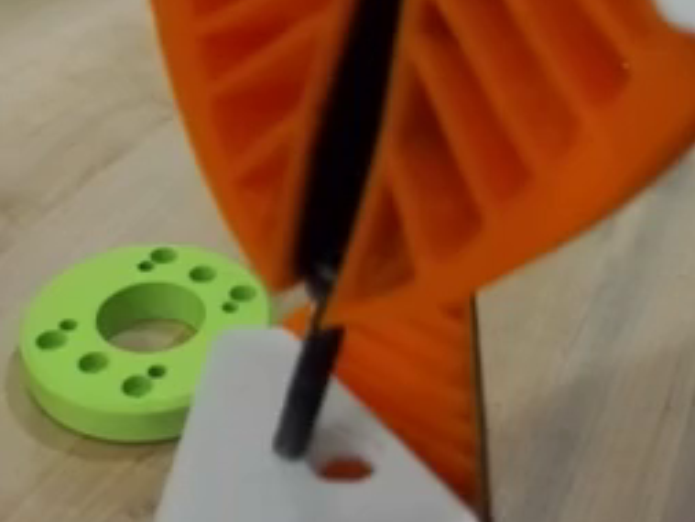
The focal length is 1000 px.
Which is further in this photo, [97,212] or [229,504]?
[97,212]

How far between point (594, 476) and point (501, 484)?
0.04m

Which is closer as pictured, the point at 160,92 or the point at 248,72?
the point at 248,72

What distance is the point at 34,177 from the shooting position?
484 mm

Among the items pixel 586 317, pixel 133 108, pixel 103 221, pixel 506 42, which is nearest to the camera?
pixel 506 42

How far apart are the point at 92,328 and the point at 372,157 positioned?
26.0 cm

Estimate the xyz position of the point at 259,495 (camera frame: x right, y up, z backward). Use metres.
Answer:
(-0.011, -0.030, -0.131)

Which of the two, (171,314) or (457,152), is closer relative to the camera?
(457,152)

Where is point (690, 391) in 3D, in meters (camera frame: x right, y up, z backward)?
(0.138, -0.053, -0.390)

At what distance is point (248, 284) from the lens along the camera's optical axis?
39.8cm

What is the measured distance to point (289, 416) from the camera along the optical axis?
0.435 ft

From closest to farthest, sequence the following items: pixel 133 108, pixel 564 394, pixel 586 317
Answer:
pixel 564 394 < pixel 586 317 < pixel 133 108

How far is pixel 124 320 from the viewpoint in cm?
40.3

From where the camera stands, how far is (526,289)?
43.6 centimetres

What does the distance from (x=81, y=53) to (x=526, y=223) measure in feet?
1.64

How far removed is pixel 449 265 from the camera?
0.13m

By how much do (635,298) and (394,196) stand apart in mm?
331

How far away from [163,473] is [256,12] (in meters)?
0.25

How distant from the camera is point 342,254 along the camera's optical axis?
14.0cm

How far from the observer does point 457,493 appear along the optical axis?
135 millimetres

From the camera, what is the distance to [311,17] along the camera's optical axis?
0.427ft

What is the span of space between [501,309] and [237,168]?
300 millimetres

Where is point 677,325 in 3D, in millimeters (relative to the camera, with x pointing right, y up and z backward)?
(143, -28, -421)
